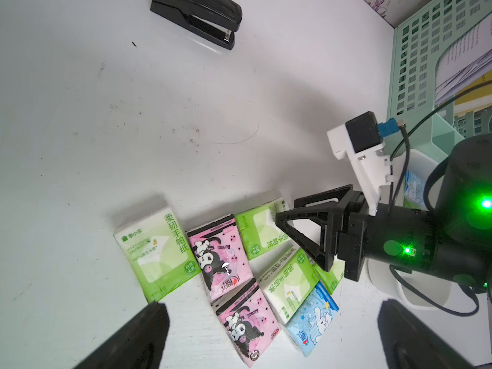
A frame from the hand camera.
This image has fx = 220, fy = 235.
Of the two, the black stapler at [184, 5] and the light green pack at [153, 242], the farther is the black stapler.
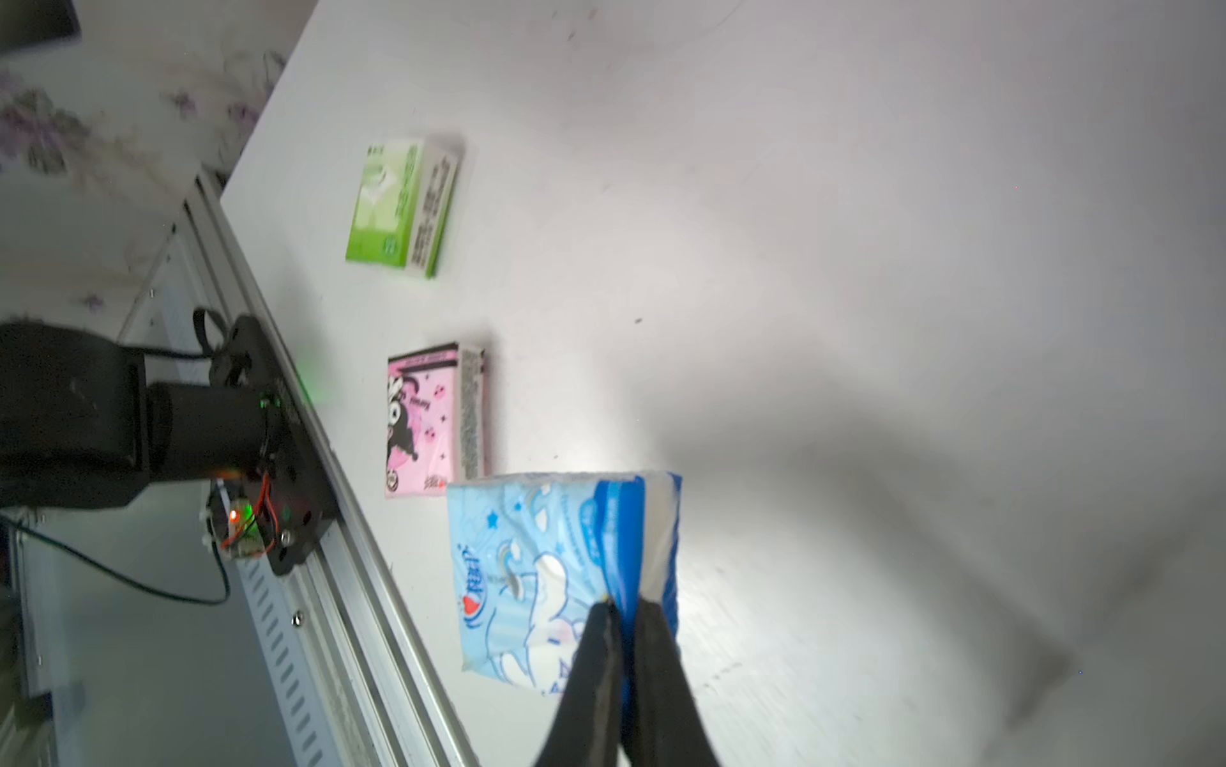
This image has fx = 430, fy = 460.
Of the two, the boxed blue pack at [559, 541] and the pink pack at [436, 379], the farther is the pink pack.
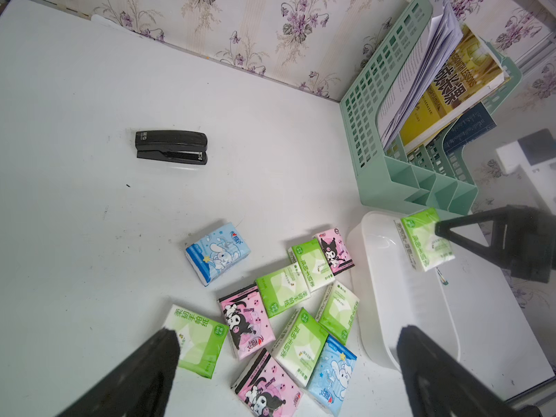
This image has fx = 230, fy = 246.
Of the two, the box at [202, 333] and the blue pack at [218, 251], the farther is the blue pack.
